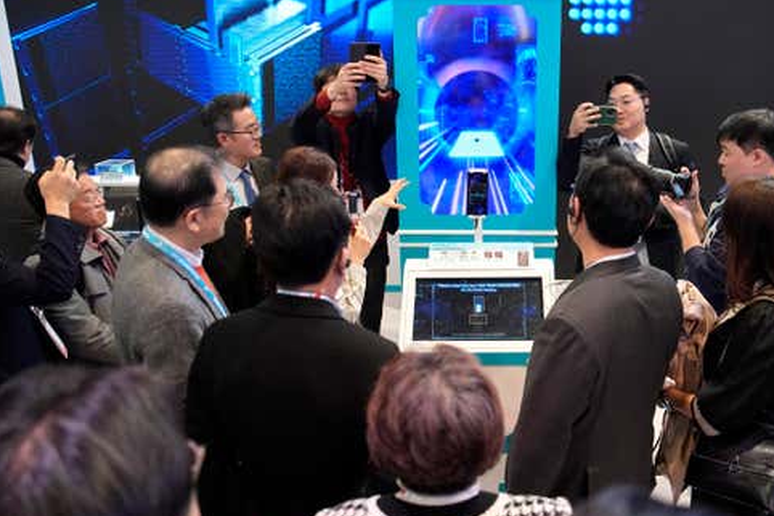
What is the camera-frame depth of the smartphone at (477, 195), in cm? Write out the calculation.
Opposite edges: (478, 169), (476, 217)
True size across the line of sight ~ 21.4 cm
Size in pixels = sqrt((478 - 476)**2 + (217 - 169)**2) = 48 px
Focal length ~ 710 px
Distance from the camera = focal length * true size / size in pixels = 710 * 21.4 / 48 = 316.5 cm
